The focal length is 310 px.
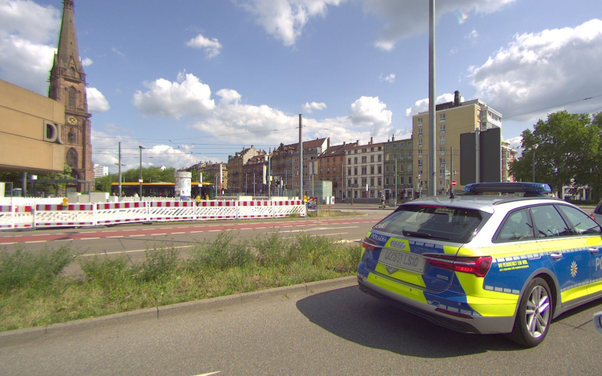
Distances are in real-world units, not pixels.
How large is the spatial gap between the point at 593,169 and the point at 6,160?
306 ft

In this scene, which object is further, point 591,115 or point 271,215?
point 591,115

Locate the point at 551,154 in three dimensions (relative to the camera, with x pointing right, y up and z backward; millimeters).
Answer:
(54035, 6953, -66941)

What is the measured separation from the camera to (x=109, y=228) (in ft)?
41.5

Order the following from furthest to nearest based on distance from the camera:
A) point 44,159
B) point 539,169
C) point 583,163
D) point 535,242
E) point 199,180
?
point 539,169 > point 583,163 > point 199,180 > point 44,159 > point 535,242

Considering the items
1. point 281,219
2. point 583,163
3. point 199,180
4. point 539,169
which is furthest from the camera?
point 539,169

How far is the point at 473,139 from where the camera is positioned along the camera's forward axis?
949 cm

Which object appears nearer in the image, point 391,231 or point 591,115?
point 391,231

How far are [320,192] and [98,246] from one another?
162 ft

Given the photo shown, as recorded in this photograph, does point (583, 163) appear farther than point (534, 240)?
Yes

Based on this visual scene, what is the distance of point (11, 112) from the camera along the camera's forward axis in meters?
18.8

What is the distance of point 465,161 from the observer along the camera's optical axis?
31.8 ft

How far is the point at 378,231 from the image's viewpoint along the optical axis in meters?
3.72

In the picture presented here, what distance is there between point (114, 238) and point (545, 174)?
79191 millimetres

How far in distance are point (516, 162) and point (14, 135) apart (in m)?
84.9

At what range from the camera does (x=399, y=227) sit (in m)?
3.61

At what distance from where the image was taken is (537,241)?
3.35 m

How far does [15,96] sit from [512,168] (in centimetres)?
8361

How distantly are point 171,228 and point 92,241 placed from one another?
3417 mm

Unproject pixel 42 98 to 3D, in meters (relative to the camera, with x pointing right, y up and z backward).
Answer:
(-17.12, 5.74, -21.01)

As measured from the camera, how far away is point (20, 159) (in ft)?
63.5

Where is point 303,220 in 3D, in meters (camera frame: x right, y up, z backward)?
(0.12, -1.61, -16.25)

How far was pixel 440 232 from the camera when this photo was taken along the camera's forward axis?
3448 mm
